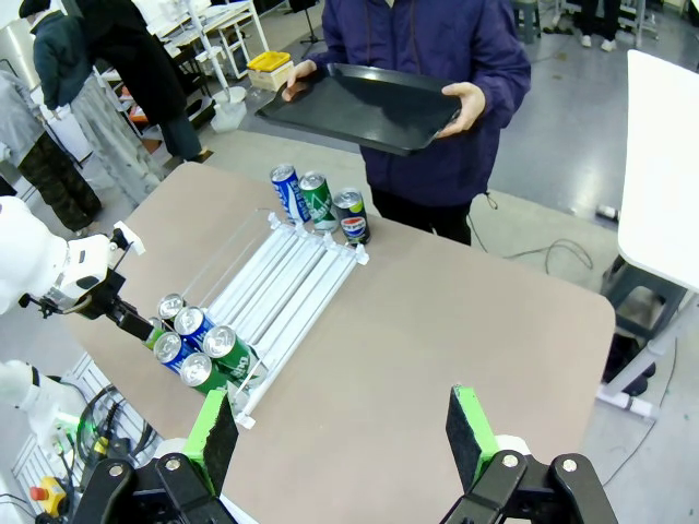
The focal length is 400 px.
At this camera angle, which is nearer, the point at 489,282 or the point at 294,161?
the point at 489,282

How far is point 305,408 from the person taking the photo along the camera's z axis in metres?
0.608

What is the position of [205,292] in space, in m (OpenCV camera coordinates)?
(-0.301, 0.042, 0.789)

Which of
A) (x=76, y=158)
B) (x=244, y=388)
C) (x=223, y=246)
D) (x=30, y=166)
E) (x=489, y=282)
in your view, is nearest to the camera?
(x=244, y=388)

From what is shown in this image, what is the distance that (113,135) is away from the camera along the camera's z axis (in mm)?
1909

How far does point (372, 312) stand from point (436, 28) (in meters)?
0.527

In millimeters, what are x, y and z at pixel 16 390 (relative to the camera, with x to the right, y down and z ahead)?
(-752, 266, 637)

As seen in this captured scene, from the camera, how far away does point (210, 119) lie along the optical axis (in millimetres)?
2940

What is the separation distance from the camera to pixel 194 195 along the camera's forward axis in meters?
0.995

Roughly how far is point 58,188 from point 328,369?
8.186 feet

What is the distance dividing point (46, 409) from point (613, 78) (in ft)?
12.524

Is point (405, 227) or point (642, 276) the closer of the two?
point (405, 227)

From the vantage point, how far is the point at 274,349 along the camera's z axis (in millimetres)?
671

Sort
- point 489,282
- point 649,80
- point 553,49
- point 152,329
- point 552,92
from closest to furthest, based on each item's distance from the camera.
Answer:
point 152,329 → point 489,282 → point 649,80 → point 552,92 → point 553,49

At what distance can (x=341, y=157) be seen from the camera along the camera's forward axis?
91.74 inches

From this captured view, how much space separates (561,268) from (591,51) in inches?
99.12

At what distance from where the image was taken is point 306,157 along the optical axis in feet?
7.876

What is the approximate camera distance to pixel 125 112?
2870mm

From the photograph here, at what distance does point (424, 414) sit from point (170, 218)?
0.784 meters

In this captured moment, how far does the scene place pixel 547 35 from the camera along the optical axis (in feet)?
9.696

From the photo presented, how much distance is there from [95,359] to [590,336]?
0.989 meters

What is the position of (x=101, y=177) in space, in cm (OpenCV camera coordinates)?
(-220.6, -83.6, 296.4)

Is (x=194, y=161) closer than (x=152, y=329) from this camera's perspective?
No
